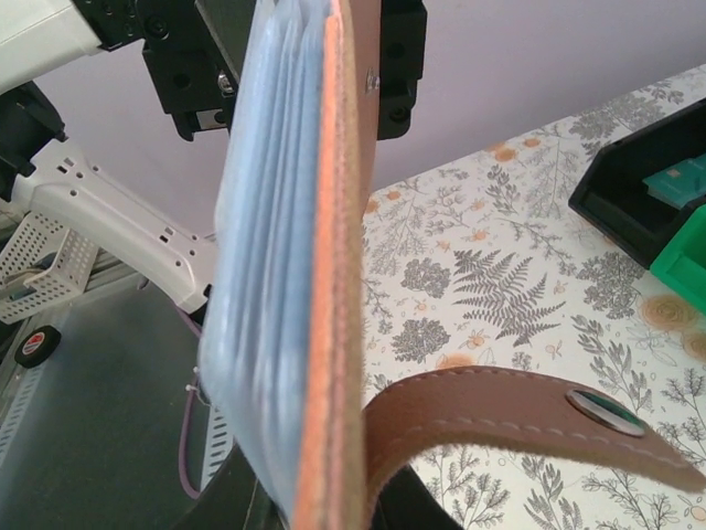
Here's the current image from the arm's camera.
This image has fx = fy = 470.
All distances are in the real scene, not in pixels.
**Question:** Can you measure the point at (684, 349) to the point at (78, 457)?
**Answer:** Around 66.6cm.

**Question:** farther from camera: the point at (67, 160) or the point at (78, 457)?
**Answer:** The point at (78, 457).

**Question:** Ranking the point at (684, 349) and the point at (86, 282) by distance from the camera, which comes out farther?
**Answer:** The point at (86, 282).

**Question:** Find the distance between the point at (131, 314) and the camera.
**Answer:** Around 74.2cm.

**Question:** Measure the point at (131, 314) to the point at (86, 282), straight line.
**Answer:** Around 20.1cm.

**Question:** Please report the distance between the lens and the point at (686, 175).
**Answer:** Around 52.4cm.

